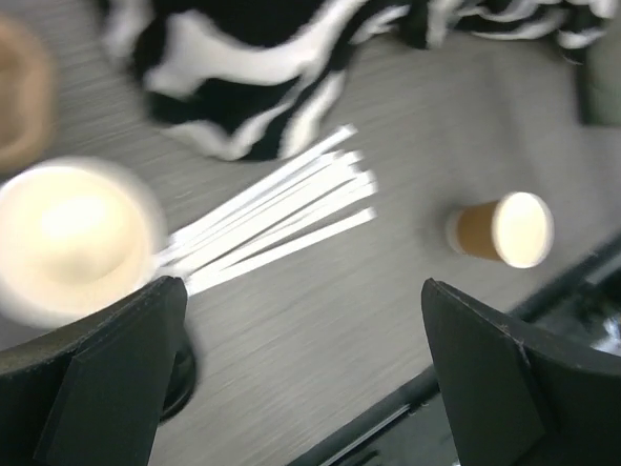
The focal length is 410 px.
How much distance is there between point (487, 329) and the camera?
3.78 inches

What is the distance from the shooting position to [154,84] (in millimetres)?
373

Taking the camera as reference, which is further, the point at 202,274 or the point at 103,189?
the point at 202,274

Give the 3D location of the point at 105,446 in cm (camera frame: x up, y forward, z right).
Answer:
(-4.8, 9.1, -4.6)

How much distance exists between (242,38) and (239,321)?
27.2cm

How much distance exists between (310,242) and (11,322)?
29.1 centimetres

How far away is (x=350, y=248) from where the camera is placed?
19.27 inches

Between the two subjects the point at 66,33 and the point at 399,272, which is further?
the point at 399,272

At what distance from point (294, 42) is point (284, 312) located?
272mm

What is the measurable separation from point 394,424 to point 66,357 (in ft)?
1.689

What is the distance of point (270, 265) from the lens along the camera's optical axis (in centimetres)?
45.0

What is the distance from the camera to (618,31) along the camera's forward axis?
2.126 feet

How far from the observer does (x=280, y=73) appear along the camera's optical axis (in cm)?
34.8

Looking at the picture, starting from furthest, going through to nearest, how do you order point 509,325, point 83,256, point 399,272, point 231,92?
point 399,272 > point 231,92 > point 83,256 > point 509,325

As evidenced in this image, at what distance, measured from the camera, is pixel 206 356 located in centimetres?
42.2

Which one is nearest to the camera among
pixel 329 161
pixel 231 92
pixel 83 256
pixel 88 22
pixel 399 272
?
pixel 83 256

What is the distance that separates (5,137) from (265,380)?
0.325 metres

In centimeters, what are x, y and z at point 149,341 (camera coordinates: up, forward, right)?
(-3.1, 11.7, -4.6)

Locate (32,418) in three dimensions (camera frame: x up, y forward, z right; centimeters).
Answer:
(-3.0, 6.7, -4.6)

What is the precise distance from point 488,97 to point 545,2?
0.413 ft

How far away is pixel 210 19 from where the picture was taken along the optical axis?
317 millimetres

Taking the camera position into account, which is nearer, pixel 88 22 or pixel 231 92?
pixel 231 92

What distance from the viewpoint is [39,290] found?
0.221 m
